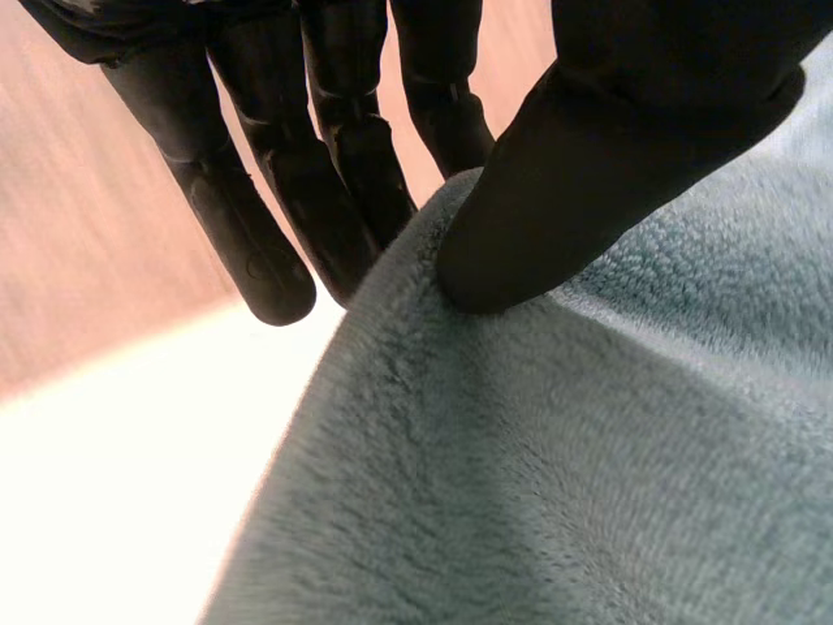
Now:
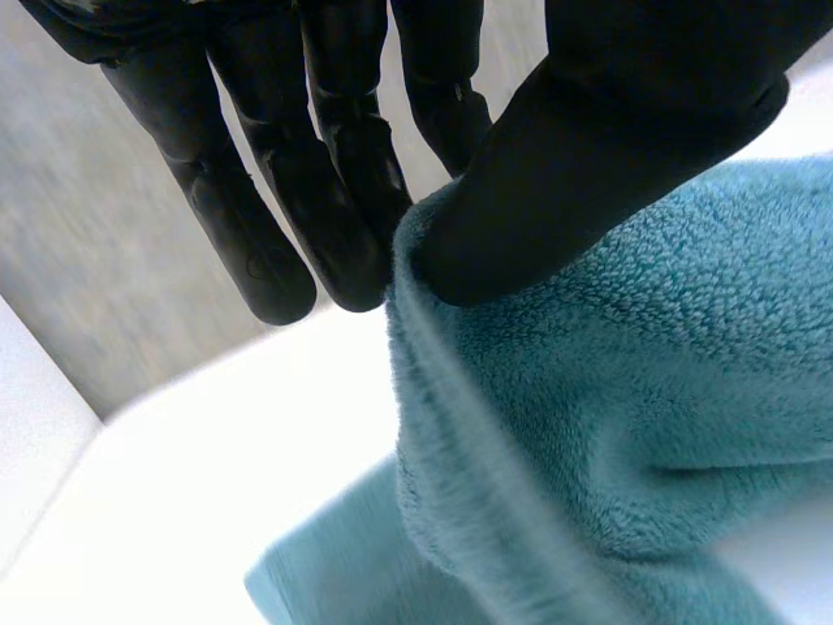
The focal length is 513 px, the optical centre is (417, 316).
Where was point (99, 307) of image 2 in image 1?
out of view
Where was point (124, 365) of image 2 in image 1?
out of view
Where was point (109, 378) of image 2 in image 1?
out of view
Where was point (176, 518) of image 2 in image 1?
out of view
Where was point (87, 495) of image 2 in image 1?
out of view
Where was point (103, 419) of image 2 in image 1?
out of view
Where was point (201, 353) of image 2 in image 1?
out of view
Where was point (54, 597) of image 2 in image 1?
out of view
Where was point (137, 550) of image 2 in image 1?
out of view
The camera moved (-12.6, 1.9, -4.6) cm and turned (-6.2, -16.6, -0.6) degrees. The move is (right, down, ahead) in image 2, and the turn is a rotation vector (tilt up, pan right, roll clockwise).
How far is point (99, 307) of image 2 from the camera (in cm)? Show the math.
In image 1: out of view, so can't triangulate
Depth by eye ~ 62.4 cm
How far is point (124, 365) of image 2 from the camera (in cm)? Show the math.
In image 1: out of view, so can't triangulate
Depth by eye ~ 65.2 cm
